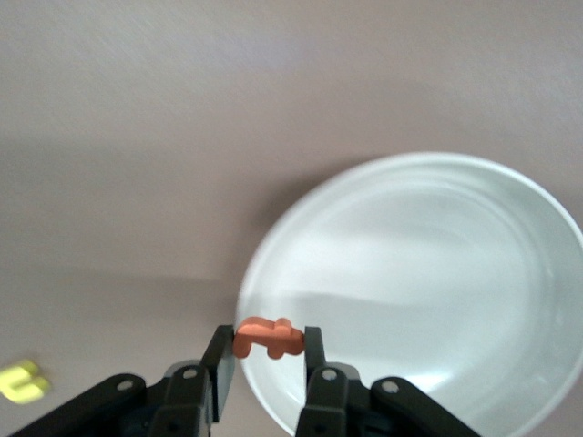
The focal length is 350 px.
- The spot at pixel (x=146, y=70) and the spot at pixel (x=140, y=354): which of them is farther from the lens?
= spot at pixel (x=140, y=354)
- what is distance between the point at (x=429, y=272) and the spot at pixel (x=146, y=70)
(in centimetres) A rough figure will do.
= 20
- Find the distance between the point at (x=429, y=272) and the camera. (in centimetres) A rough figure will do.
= 21
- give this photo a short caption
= gripper holding an orange piece by a white dish
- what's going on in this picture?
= a black robot gripper is holding a small orange piece at the edge of a round white dish, with a small yellow piece off to the left on a plain surface.
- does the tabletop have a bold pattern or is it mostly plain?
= mostly plain
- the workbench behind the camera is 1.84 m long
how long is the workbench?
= the workbench is 1.84 m long.
